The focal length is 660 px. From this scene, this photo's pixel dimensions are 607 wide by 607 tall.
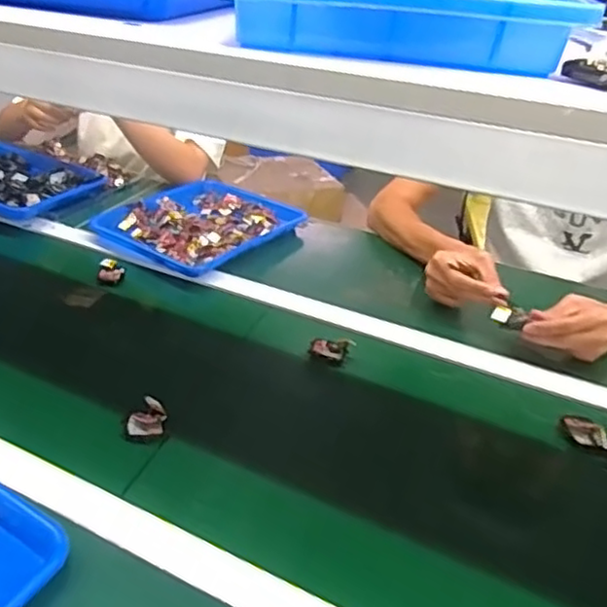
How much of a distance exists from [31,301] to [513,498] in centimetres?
158.5

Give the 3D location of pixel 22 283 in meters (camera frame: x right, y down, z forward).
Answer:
(-0.955, -0.067, 2.117)

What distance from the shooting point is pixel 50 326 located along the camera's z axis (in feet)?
7.15

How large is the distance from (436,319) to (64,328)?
153.5 centimetres

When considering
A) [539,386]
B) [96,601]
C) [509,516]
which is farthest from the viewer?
[509,516]

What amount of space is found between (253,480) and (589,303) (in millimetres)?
484

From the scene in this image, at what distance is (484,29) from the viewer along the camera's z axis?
0.39 m

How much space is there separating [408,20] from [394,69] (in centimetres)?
3.0

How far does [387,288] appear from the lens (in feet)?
3.38

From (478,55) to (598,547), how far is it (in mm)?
991

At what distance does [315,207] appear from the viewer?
243.2cm

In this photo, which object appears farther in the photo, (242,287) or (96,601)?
(242,287)

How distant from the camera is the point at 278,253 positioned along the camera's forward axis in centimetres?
110.3

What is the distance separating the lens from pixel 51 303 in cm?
215.9

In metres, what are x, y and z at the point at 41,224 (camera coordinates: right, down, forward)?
(-0.433, -0.131, 1.022)

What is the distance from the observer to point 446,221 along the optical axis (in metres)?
1.37

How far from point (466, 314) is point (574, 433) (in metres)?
0.27

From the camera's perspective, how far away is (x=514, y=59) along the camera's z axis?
1.304ft

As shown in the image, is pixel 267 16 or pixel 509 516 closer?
pixel 267 16

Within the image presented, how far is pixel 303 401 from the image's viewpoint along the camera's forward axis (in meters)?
0.84

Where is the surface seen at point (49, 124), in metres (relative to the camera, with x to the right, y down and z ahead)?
(-0.459, -0.325, 1.099)

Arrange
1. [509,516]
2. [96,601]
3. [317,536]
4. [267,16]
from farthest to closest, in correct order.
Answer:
[509,516], [317,536], [96,601], [267,16]

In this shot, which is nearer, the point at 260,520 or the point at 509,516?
the point at 260,520
